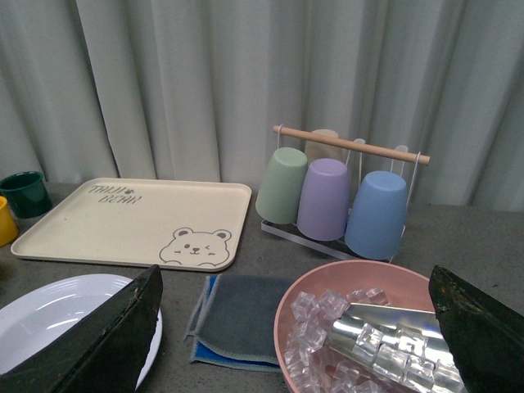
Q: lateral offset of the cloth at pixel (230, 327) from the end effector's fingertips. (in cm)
Left 4.8 cm

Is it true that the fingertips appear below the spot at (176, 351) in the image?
No

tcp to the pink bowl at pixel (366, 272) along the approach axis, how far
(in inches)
8.4 in

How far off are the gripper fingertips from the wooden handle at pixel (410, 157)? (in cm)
41.6 cm

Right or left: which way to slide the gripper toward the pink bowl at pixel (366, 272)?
Right

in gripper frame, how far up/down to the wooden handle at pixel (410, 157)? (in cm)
Down 10.6 cm

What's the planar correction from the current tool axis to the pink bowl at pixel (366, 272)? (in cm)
Right 11.3 cm, down 19.5 cm

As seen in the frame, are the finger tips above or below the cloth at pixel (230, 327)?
Above

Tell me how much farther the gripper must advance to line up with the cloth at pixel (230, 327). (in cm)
19.5 cm

